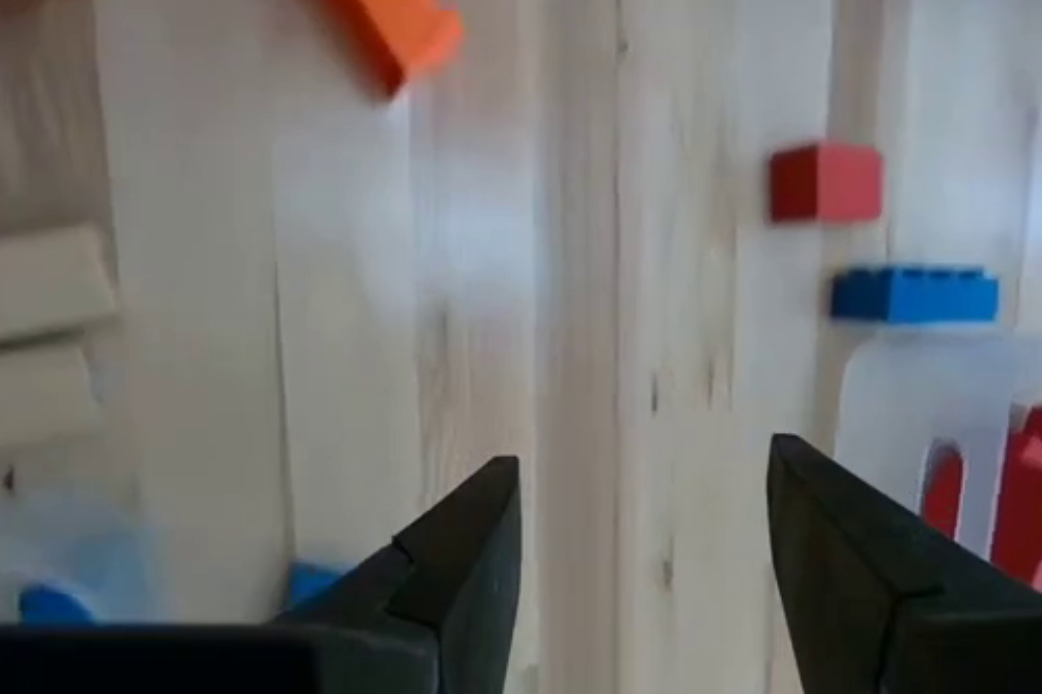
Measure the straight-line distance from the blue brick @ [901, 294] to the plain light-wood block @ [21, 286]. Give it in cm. ~29.6 centimetres
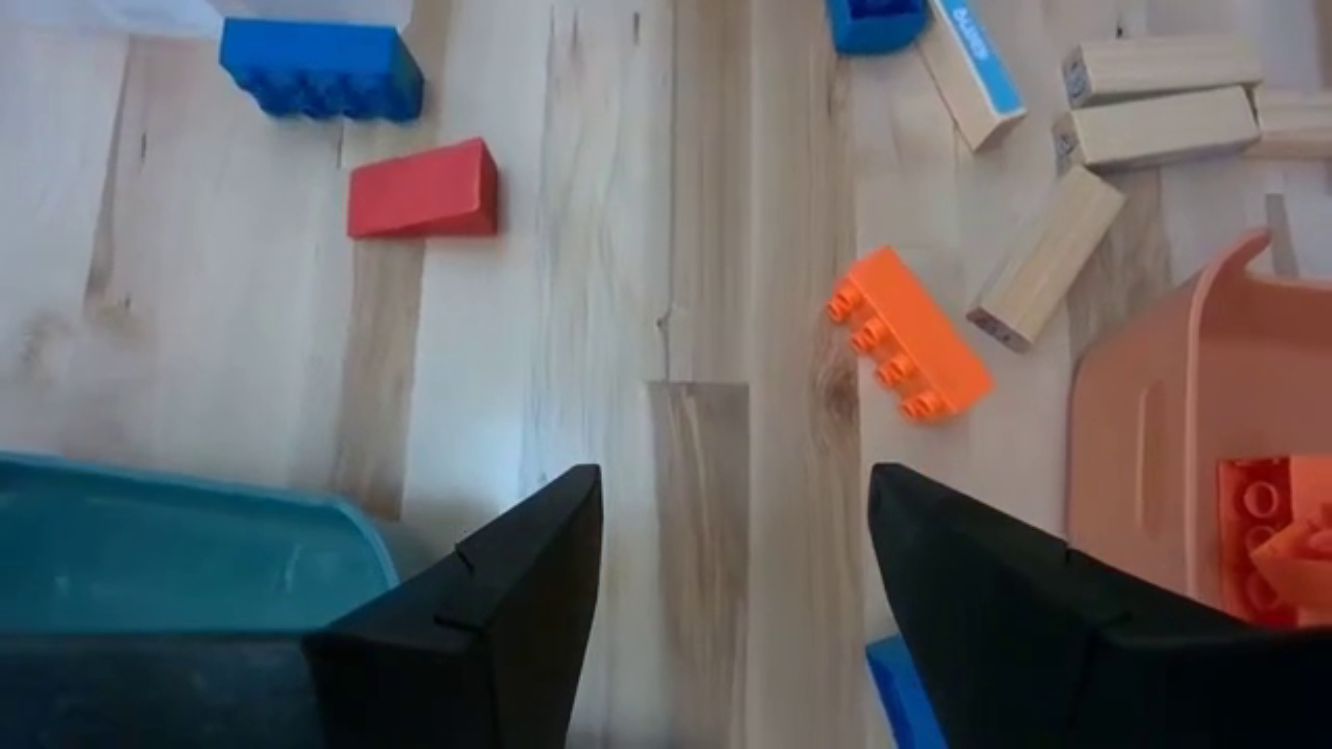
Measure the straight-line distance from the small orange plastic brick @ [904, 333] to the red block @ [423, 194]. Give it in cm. ~18.7 centimetres
